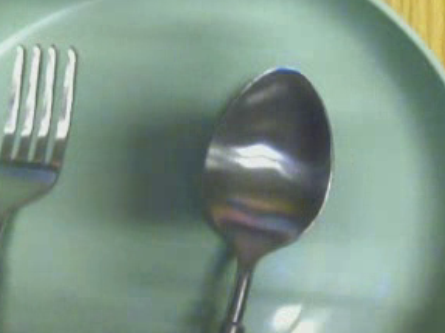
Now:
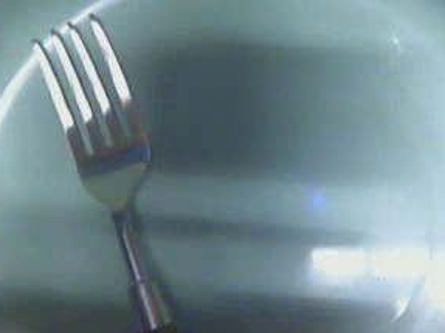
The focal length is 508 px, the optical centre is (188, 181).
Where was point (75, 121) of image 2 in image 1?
[14, 131]
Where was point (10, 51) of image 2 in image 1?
out of view
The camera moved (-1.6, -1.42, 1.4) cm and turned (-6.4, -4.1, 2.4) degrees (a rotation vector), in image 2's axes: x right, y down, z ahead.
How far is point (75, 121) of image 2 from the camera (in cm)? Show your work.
Match in image 1: (14, 131)
Lens distortion: too large to triangulate
Depth ≈ 15.0 cm
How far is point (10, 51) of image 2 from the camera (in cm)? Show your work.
Match in image 1: out of view, so can't triangulate
Depth ≈ 14.3 cm
